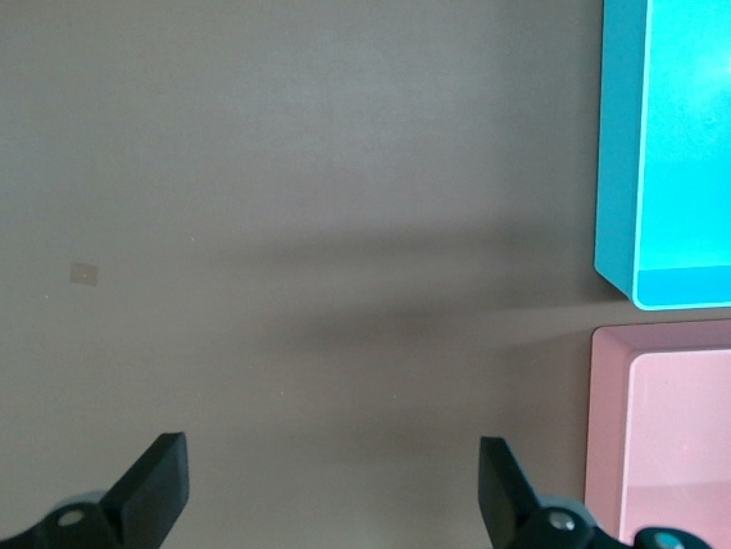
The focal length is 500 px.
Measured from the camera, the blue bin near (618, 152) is eighteen inches away.
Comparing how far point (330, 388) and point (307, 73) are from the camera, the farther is point (330, 388).
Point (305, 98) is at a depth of nineteen inches.
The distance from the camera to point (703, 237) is twenty-one inches.
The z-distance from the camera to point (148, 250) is twenty-one inches.
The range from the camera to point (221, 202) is twenty inches.
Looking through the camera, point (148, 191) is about twenty inches away.
